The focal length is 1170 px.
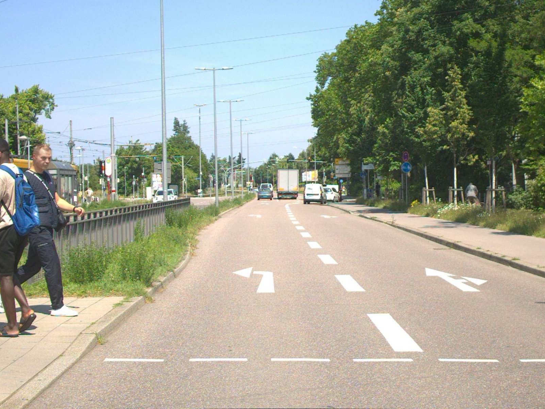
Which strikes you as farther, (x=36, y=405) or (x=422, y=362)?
(x=422, y=362)

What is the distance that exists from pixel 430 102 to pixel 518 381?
167 ft

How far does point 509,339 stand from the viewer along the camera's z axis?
11.4 metres

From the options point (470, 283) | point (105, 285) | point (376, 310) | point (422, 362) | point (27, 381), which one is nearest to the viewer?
point (27, 381)

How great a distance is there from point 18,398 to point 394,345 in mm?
4090

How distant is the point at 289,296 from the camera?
51.9 ft

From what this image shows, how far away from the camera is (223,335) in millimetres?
11666

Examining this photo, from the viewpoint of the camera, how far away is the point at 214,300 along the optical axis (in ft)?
50.0

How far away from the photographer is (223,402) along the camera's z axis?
8077mm

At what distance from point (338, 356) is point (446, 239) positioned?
2196cm

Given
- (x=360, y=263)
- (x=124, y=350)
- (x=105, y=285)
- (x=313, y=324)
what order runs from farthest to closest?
(x=360, y=263) → (x=105, y=285) → (x=313, y=324) → (x=124, y=350)

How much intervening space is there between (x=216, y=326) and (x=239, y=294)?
3.63 meters

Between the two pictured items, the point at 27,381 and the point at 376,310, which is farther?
the point at 376,310

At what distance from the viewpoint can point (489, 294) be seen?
16176mm

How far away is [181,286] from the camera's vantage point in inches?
683

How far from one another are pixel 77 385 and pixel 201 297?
6915 mm

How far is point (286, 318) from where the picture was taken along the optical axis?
43.1ft

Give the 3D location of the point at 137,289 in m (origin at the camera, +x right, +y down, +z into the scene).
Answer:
(-1.73, 1.07, 14.93)

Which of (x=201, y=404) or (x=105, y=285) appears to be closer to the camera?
(x=201, y=404)

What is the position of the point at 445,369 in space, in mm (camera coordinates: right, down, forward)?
(1410, 1335, 9516)

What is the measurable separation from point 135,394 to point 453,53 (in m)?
51.7

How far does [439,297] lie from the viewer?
1570 centimetres

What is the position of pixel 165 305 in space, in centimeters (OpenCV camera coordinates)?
(-134, 125, 1461)
